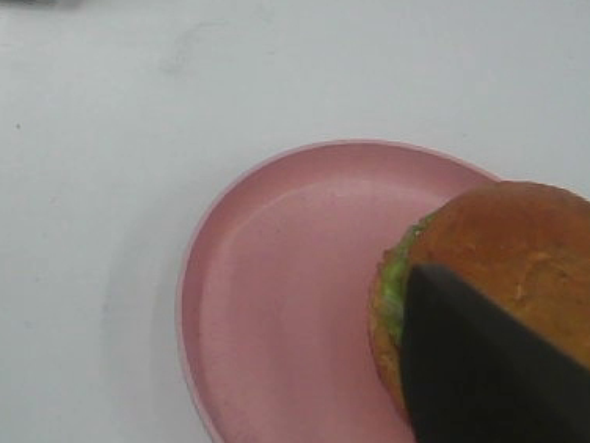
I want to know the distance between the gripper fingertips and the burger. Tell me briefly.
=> Distance from the fingertips to the burger: 8.8 inches.
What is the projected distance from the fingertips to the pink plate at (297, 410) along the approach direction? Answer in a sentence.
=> Projected onto the approach axis, the distance from the fingertips to the pink plate comes to 7.0 inches.
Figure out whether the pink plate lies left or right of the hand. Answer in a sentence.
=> With the gripper as reference, the pink plate sits to the right.
